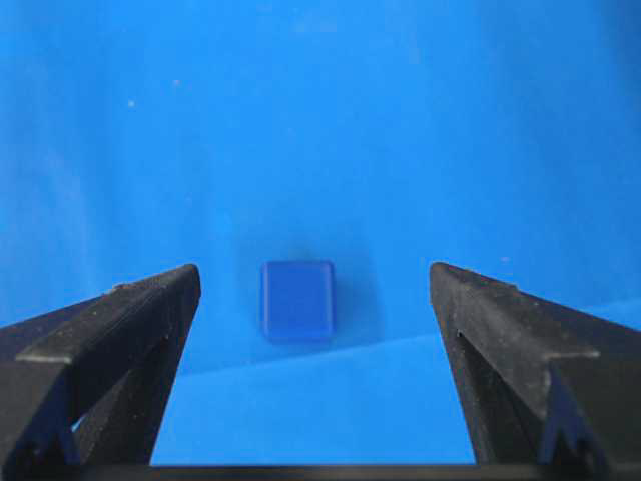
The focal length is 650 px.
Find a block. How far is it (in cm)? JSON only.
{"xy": [297, 300], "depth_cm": 36.4}
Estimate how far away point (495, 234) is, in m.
0.423
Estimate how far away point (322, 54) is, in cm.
44.5
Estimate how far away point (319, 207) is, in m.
0.419
